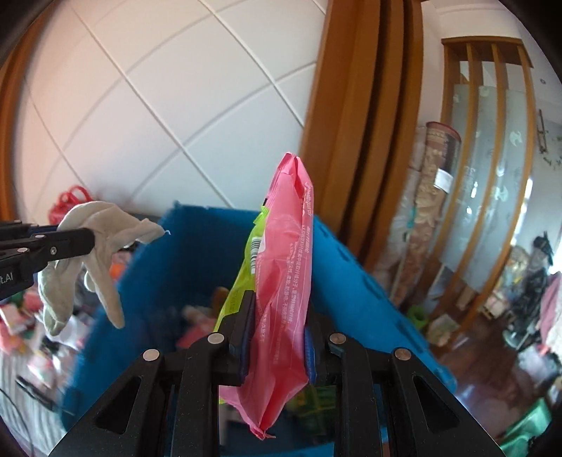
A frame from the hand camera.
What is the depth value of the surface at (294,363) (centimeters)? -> It's 8 centimeters away.
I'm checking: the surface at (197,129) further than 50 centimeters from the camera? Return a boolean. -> True
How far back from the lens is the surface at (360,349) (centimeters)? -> Roughly 7 centimeters from the viewpoint.
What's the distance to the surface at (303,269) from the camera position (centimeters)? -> The surface at (303,269) sits about 11 centimeters away.
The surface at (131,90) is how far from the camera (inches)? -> Estimated at 20 inches.
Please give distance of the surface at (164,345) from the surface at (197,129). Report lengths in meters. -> About 0.68 meters, straight-line.
